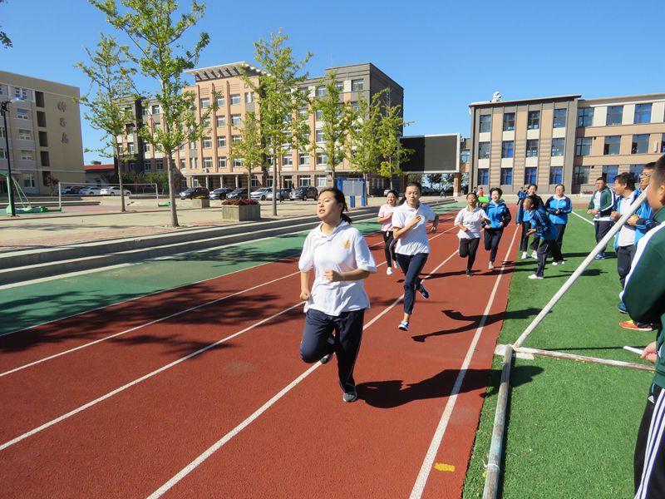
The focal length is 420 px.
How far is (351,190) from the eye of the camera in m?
31.8

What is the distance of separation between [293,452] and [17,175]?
232ft

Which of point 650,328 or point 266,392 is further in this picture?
point 650,328

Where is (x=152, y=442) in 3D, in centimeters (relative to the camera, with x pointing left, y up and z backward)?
(148, -159, -346)

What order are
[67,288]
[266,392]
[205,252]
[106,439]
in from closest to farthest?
[106,439]
[266,392]
[67,288]
[205,252]

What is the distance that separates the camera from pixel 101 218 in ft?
73.9

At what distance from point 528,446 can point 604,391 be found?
1361 mm

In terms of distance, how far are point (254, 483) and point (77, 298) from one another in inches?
263

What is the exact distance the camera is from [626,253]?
6.84m

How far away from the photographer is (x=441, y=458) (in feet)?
10.6

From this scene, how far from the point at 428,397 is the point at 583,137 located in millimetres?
65439

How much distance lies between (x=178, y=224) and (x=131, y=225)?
2.26 metres

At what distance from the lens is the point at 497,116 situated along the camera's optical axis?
60219 mm

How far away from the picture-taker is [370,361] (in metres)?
5.04

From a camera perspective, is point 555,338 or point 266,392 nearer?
point 266,392

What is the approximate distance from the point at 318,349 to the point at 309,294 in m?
0.48

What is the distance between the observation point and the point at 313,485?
9.68ft

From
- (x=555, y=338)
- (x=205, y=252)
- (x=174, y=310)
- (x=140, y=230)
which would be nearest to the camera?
(x=555, y=338)

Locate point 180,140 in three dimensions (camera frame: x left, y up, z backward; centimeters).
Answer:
(603, 435, -1677)

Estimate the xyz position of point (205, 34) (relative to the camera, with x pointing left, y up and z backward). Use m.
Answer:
(4.95, 8.40, -16.48)

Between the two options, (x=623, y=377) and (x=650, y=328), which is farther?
(x=650, y=328)

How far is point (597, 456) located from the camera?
312 centimetres

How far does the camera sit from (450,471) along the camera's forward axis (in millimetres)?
3076
